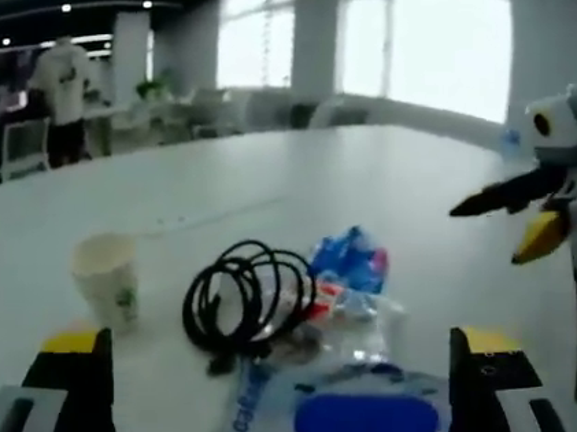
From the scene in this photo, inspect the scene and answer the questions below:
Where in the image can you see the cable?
(240, 296)

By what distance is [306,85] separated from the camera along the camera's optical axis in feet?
9.779

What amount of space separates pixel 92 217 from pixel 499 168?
146.1 centimetres

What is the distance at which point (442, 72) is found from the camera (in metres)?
1.907

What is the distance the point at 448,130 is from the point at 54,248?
8.146 feet

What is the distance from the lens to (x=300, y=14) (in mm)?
2702

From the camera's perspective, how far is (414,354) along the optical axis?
0.778ft

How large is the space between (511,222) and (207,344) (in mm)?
654

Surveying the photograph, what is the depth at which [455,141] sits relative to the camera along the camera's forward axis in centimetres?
160.1

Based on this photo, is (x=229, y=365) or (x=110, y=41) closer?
(x=229, y=365)

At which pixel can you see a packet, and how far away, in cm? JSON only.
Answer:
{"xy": [348, 259], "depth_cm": 34.1}

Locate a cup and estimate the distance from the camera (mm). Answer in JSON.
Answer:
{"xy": [106, 280], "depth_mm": 201}

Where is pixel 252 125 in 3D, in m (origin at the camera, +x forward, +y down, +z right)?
(2.393, -0.772, -0.302)

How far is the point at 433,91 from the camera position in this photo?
2.022 metres

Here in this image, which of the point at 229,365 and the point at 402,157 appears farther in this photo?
the point at 402,157

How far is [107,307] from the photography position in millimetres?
213

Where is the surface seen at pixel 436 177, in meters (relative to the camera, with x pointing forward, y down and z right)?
(0.781, -0.111, 0.441)

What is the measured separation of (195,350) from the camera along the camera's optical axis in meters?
0.233

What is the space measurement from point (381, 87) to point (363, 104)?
0.262 metres

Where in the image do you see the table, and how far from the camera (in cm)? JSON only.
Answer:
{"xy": [404, 181], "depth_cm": 72.4}

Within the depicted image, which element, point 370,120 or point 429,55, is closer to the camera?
point 429,55
